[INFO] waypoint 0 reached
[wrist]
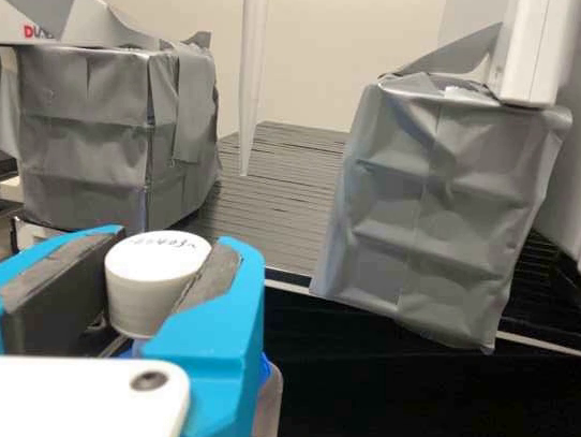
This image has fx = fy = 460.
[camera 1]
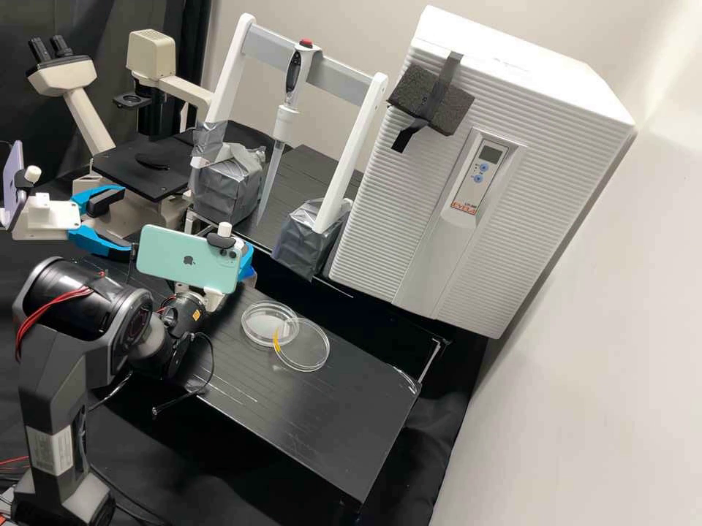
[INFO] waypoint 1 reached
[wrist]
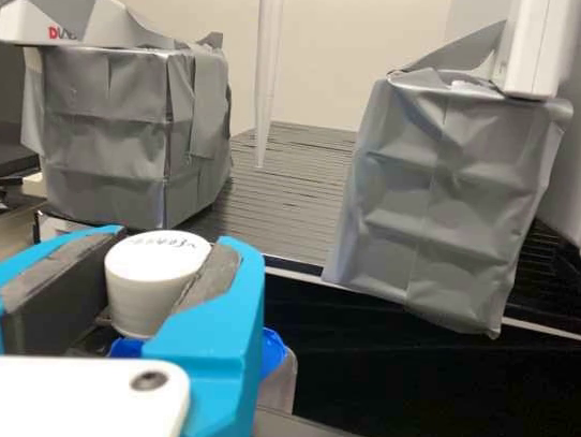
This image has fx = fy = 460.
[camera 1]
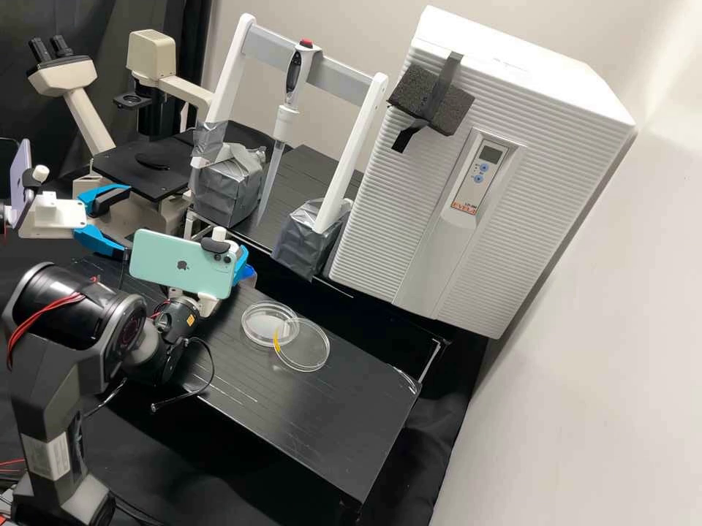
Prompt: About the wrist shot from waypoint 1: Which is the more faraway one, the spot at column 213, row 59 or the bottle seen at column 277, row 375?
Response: the spot at column 213, row 59

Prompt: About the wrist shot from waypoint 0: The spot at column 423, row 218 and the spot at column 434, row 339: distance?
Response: approximately 2.7 inches

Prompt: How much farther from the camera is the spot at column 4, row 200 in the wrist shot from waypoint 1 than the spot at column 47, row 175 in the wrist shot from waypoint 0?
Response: 2.7 inches

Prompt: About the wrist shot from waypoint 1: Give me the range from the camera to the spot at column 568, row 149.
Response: approximately 9.6 inches

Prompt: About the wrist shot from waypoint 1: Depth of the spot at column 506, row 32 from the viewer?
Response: approximately 8.9 inches

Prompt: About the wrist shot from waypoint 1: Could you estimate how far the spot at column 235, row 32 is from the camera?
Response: approximately 32.1 inches

